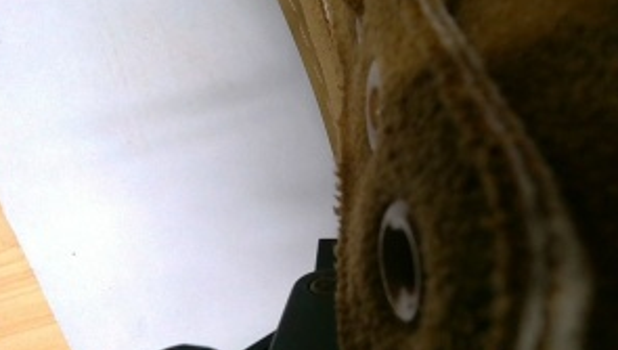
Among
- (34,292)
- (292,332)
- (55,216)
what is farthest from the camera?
(34,292)

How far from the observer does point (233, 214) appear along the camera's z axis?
0.592ft

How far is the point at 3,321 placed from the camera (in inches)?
8.57

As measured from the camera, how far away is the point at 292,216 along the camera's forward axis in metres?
0.18

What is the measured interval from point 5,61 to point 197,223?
0.09 m

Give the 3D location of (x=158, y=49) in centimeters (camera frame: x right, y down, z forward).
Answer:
(-5.2, -4.4, 16.7)

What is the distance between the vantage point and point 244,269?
185 millimetres

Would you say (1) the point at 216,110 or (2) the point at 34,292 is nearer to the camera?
(1) the point at 216,110

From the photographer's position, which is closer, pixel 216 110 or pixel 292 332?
pixel 292 332

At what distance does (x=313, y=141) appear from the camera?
172 mm

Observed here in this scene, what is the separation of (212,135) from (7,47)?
0.07 metres

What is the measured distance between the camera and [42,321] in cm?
21.7

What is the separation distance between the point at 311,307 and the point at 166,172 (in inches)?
4.41

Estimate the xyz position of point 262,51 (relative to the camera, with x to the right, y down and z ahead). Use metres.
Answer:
(-0.016, -0.044, 0.165)

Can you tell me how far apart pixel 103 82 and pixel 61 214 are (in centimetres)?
5.5

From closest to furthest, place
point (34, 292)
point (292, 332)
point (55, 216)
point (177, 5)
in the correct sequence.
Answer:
point (292, 332), point (177, 5), point (55, 216), point (34, 292)

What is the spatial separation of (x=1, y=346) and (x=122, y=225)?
10.0 centimetres

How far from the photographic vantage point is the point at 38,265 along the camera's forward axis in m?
0.19

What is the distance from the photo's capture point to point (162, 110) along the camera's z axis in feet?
0.56

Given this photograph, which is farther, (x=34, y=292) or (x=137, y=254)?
(x=34, y=292)

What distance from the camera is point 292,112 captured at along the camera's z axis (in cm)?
17.0

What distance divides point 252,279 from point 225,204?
0.109 feet

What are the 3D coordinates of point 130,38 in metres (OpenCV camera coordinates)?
(-0.061, -0.047, 0.167)
